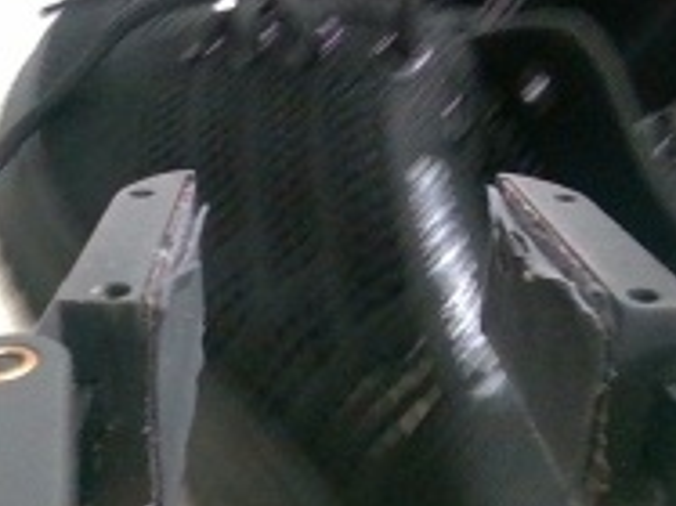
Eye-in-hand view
Report the depth value at the spot at (656, 381). Reply in plain English. That's 8.6 cm.
How far back from the lens is the spot at (113, 482)? Reply in plain English. The camera is 7.9 cm from the spot at (113, 482).
The spot at (587, 424) or the spot at (59, 388), farther from camera? Reply in plain English. The spot at (587, 424).
Which is nearer to the camera, would you say: the spot at (554, 388) or the spot at (117, 424)? Reply in plain English. the spot at (117, 424)
What distance is the spot at (562, 417) from the camera at? Reply in plain English. Its depth is about 9.7 cm.
Distance, the spot at (656, 381) to the spot at (554, 388)? Reply in plain English. 1.5 cm or so.
